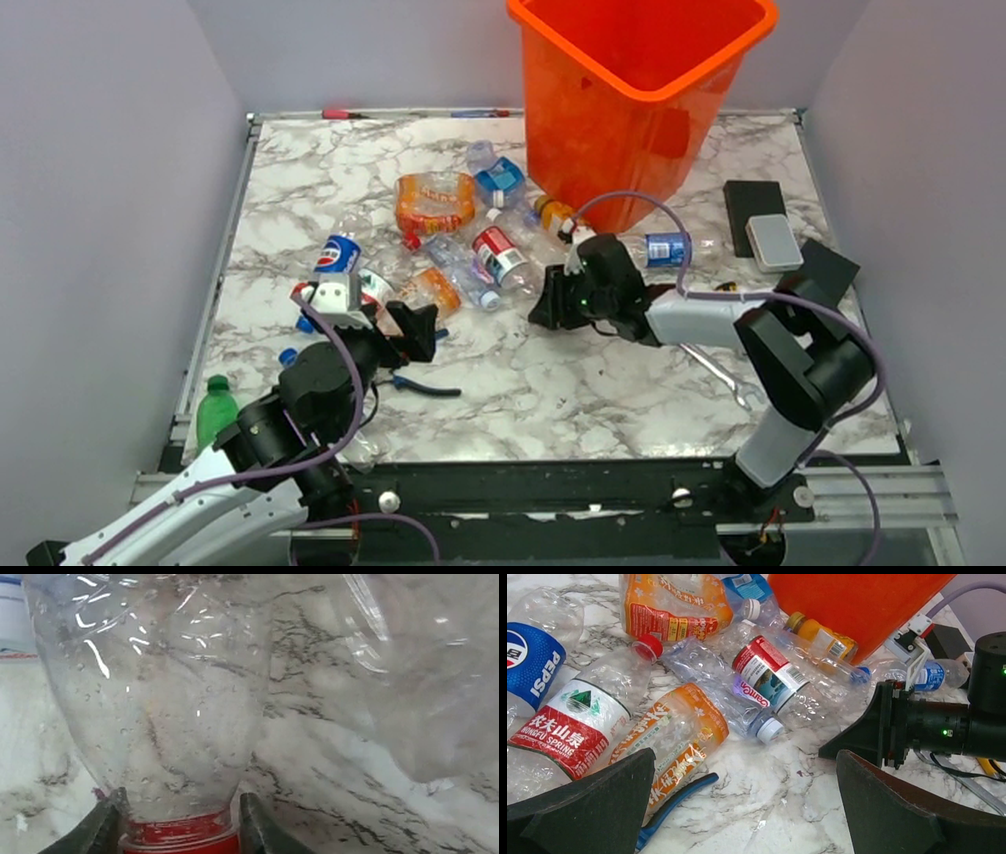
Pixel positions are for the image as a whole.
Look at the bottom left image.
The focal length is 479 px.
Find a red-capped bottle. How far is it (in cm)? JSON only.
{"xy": [144, 666], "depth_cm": 10.7}
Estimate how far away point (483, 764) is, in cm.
12.6
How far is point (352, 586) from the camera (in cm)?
13.6
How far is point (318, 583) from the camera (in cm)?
14.0
